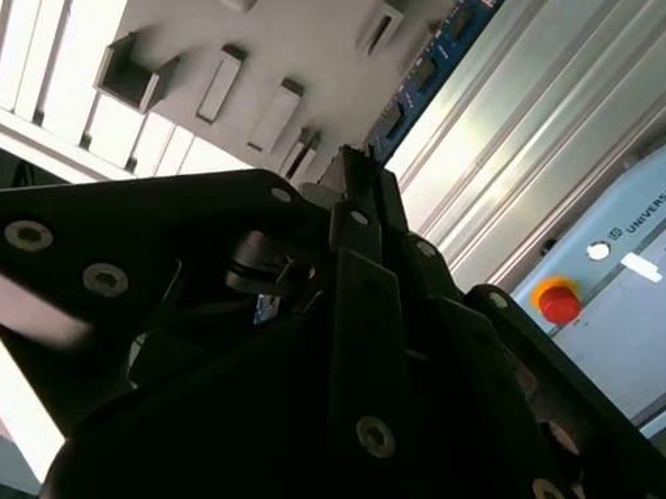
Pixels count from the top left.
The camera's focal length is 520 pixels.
How far does the camera sit from point (376,354)?
Answer:
8.2 cm
Point (293,77) from point (567,244), distance?
Answer:
23.8 cm
What distance separates point (293,77) from the camera?
Answer:
36.5 cm
Depth-wise, point (131,177) or point (208,210): which comes first?
Answer:
point (208,210)
distance camera point (132,297)
Answer:
7.6 cm
